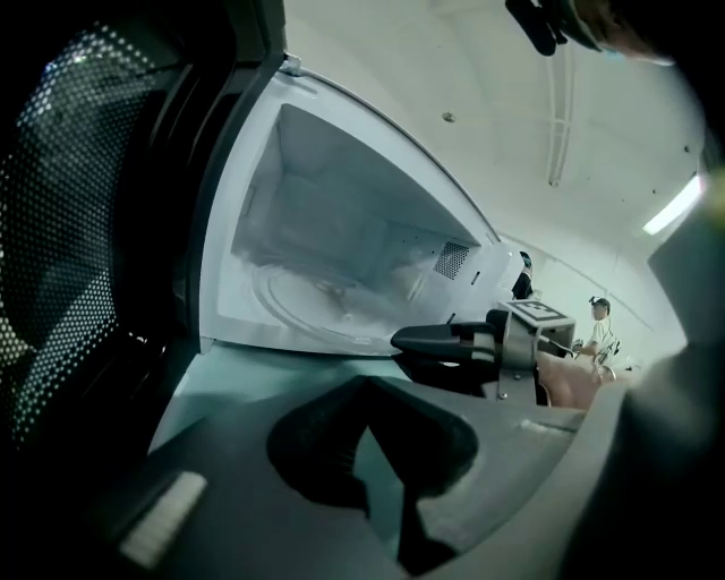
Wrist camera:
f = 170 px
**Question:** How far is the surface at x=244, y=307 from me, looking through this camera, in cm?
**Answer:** Close to 14.5 centimetres.

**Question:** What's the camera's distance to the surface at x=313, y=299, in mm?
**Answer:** 235 millimetres or so.

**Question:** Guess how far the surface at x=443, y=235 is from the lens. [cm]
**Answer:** It's about 26.8 centimetres away.

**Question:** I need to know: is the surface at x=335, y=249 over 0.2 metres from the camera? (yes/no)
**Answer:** Yes.

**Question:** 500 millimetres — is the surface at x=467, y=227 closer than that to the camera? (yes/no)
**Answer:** Yes.

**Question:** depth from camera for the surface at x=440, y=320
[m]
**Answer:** That's 0.257 metres.

